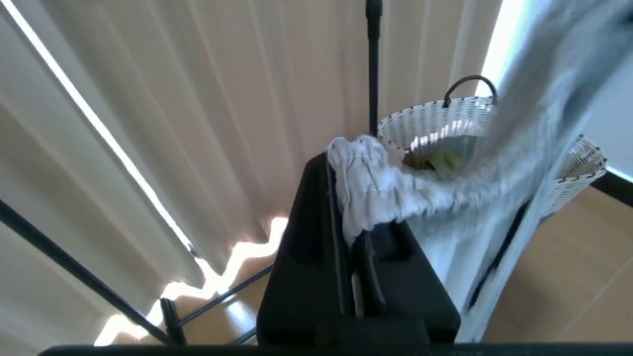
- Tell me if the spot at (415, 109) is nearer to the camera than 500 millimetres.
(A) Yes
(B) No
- (B)
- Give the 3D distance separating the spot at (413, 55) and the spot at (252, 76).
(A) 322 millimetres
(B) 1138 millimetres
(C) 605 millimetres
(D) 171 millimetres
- (C)
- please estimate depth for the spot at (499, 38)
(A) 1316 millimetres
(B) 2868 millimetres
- (A)
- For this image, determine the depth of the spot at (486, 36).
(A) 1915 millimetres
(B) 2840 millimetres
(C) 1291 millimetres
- (C)
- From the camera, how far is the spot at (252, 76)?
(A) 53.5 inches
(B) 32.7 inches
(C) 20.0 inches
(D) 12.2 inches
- (B)
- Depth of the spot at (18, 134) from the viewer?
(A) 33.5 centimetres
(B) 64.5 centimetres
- (B)
